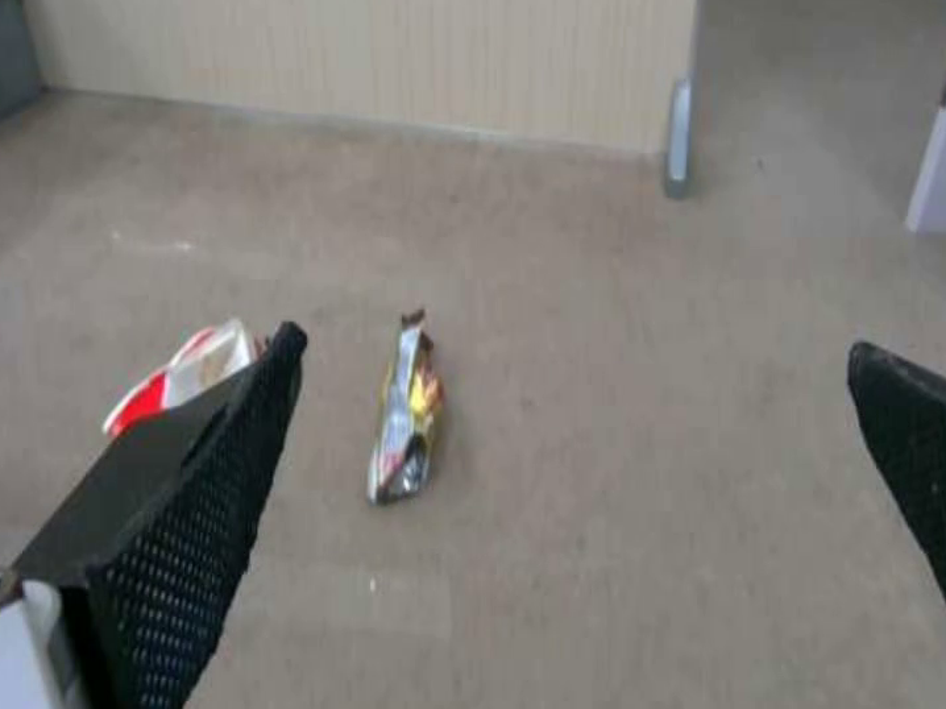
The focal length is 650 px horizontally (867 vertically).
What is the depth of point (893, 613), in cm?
56.1
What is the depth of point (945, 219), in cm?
105.9
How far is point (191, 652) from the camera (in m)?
0.09
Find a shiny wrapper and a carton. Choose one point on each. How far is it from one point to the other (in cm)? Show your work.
Shiny wrapper: at (409, 413), depth ≈ 67.0 cm
Carton: at (179, 373), depth ≈ 64.0 cm
Gap in the image plane ≈ 22.5 cm
Depth gap = 67.0 - 64.0 = 3.0 cm
Distance = √(gap in the image plane² + depth gap²) = √(22.5² + 3.0²) = 22.7 cm
